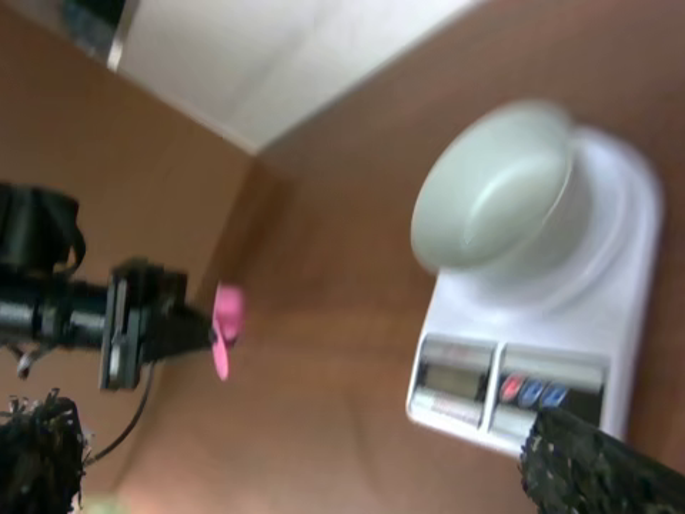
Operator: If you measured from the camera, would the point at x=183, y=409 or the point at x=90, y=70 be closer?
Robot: point at x=183, y=409
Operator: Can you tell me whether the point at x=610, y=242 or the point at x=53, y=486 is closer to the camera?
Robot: point at x=53, y=486
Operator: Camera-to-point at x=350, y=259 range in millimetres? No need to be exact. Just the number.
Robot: 554
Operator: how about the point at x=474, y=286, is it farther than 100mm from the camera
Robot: Yes
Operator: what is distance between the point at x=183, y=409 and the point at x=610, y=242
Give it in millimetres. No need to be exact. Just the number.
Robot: 696
